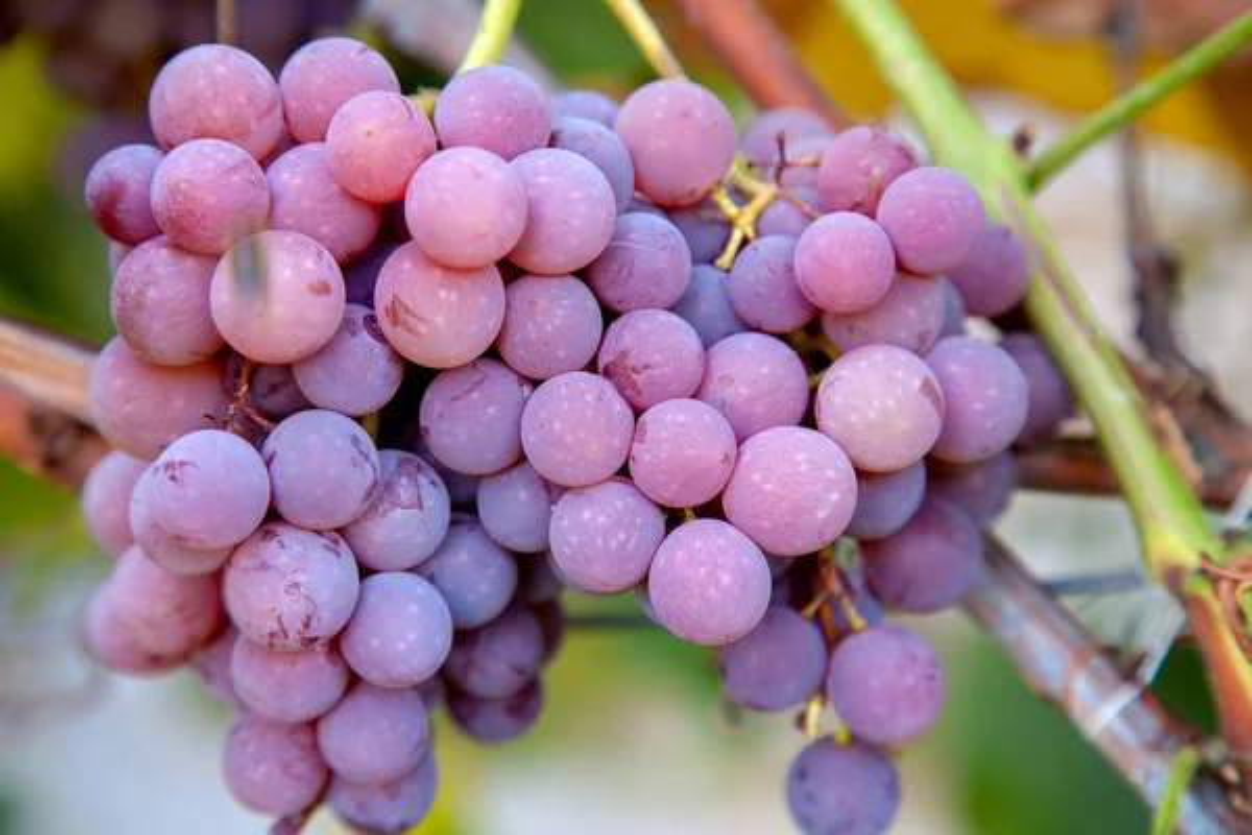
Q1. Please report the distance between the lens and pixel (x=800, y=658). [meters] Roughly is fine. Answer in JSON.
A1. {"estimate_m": 0.28}

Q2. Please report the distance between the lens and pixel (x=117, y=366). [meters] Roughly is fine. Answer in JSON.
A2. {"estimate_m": 0.27}

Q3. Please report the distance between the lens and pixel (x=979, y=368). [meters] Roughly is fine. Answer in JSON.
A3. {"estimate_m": 0.27}

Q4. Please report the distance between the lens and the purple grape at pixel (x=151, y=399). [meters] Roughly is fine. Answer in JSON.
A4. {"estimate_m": 0.27}

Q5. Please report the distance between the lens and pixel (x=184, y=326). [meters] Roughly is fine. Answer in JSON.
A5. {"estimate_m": 0.25}

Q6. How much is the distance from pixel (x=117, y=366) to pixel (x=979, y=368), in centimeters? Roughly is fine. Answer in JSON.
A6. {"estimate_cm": 13}

